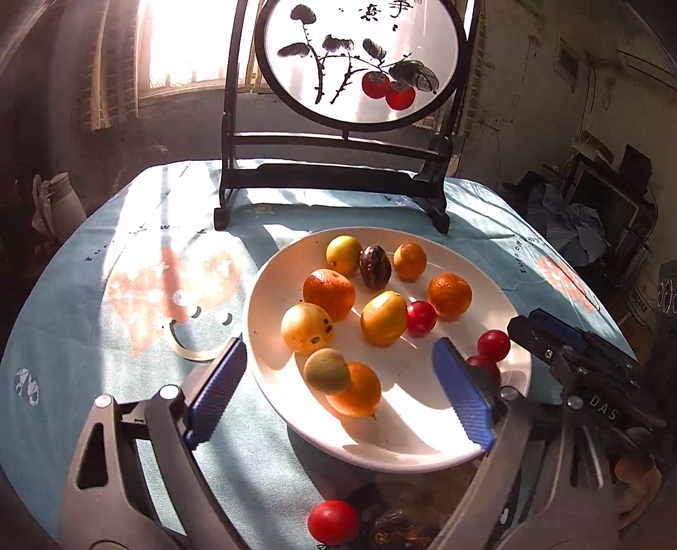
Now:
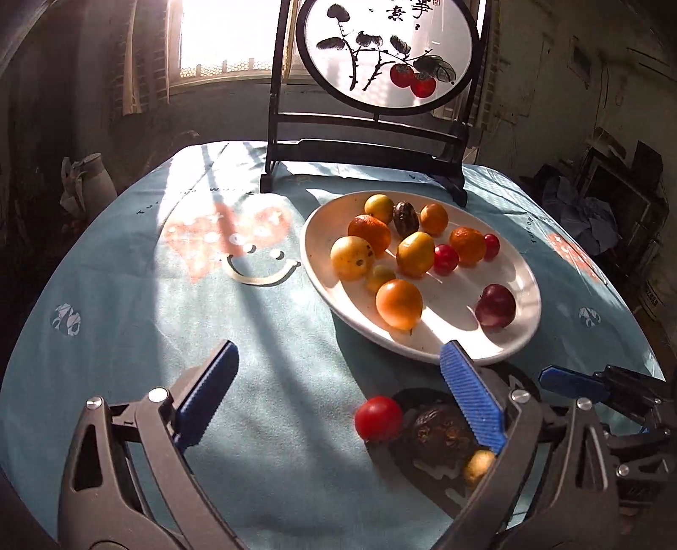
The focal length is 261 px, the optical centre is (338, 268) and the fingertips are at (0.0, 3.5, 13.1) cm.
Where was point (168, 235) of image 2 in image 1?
[111, 292]
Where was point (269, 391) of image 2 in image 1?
[218, 488]
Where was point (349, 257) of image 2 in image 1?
[303, 335]
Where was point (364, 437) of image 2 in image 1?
[318, 540]
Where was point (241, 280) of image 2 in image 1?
[183, 355]
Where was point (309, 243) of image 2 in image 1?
[255, 309]
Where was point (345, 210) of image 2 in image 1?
[303, 255]
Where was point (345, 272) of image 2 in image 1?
[299, 350]
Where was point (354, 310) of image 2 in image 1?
[308, 396]
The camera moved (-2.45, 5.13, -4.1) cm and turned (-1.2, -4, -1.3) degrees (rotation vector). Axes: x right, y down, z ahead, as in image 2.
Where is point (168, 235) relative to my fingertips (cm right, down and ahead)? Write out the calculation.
In image 1: (111, 292)
Lens distortion: too large to triangulate
Estimated depth ~ 24.1 cm
Right of the camera ~ -18.7 cm
Down from the camera ~ -3.7 cm
Offset = (right, down, depth) - fingertips = (-18.7, -3.7, 24.1) - (0.0, 3.5, 13.1) = (-18.7, -7.2, 11.0) cm
Would the fingertips close on that exact spot? no
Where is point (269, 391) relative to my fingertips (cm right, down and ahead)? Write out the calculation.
In image 1: (218, 488)
Lens distortion: too large to triangulate
Estimated depth ~ 15.3 cm
Right of the camera ~ -4.5 cm
Down from the camera ~ 8.0 cm
Offset = (right, down, depth) - fingertips = (-4.5, 8.0, 15.3) - (0.0, 3.5, 13.1) = (-4.5, 4.5, 2.2) cm
Would the fingertips close on that exact spot? no
